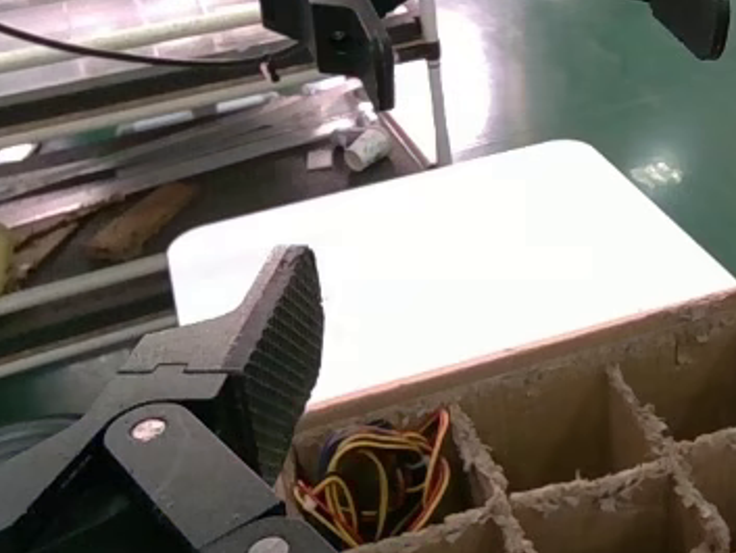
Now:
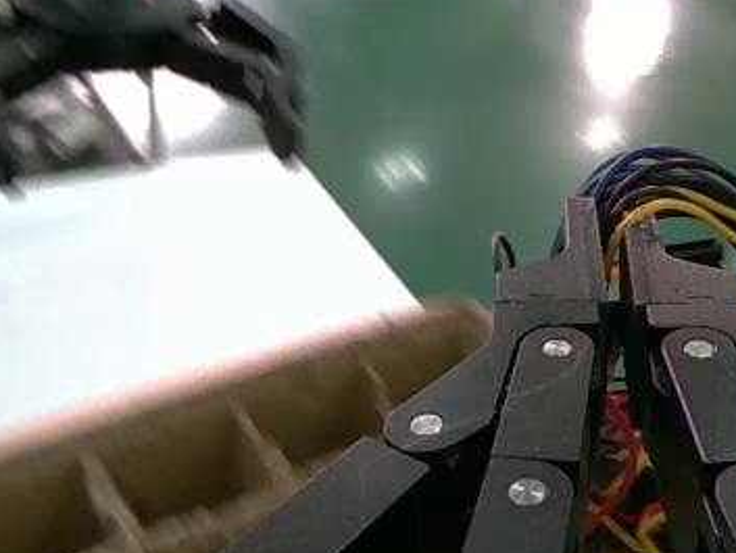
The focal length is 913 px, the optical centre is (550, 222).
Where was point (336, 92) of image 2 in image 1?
[596, 89]
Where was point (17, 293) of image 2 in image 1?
[345, 291]
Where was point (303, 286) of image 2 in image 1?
[617, 269]
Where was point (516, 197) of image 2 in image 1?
out of view
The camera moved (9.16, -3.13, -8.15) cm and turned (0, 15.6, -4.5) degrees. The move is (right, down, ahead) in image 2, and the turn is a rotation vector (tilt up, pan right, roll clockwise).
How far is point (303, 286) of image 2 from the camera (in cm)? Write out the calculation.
In image 1: (617, 269)
Lens distortion: small
Without the rotation = (617, 269) rotated by (0, -15.6, 4.5) degrees = (362, 265)
Disparity in x = 362 - 303 = 59 px
Pixels from centre = 362 - 550 = -188 px
Depth = (focal length * move right - pixels from centre * move ahead) / disparity = (913 * 9.16 - (-188) * (-8.15)) / 59 = (8363.08 - 1532.2) / 59 = 6830.88 / 59 = 115.8 cm
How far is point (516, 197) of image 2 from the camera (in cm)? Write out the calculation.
In image 1: out of view, so can't triangulate
Depth by eye: about 299.9 cm
